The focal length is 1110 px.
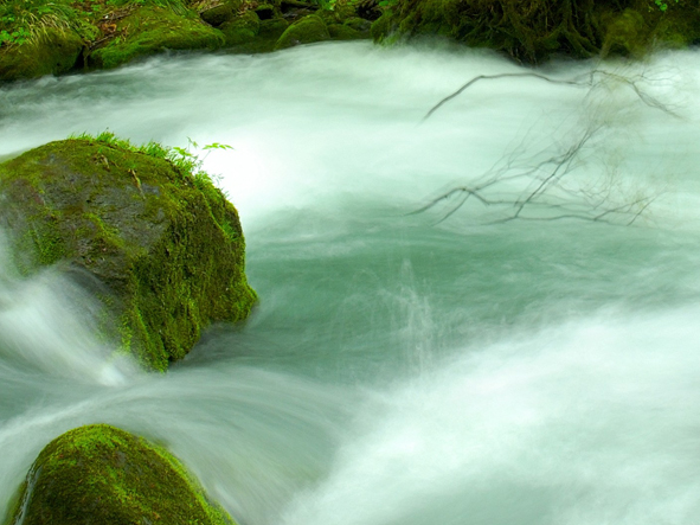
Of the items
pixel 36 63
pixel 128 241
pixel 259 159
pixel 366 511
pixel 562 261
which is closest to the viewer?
pixel 366 511

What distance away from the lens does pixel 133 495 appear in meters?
3.11

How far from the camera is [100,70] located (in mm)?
9530

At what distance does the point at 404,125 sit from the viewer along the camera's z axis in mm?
7711

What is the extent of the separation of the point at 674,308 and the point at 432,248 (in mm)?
1466

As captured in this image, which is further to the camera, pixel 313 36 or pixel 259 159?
pixel 313 36

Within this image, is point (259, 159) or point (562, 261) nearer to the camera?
point (562, 261)

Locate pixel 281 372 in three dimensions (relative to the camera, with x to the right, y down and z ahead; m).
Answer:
(-0.28, 0.47, 4.84)

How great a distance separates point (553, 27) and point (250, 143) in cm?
261

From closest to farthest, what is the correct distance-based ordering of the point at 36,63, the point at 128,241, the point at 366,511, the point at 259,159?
the point at 366,511 → the point at 128,241 → the point at 259,159 → the point at 36,63

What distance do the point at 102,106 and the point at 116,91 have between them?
358 millimetres

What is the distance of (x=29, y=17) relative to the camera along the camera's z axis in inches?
376

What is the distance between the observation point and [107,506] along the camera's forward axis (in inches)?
121

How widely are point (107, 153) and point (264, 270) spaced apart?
48.6 inches

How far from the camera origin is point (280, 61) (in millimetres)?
9374

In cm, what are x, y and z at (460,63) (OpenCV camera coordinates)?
(87, -155, 865)

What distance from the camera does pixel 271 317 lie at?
542cm

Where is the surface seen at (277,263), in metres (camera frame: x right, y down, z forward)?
(-0.36, 0.01, 6.00)

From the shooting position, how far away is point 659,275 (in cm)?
548

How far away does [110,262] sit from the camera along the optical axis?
4641 mm

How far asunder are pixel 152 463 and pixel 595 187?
3977 millimetres

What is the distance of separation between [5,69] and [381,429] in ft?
19.7

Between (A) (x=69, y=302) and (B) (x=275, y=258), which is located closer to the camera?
(A) (x=69, y=302)
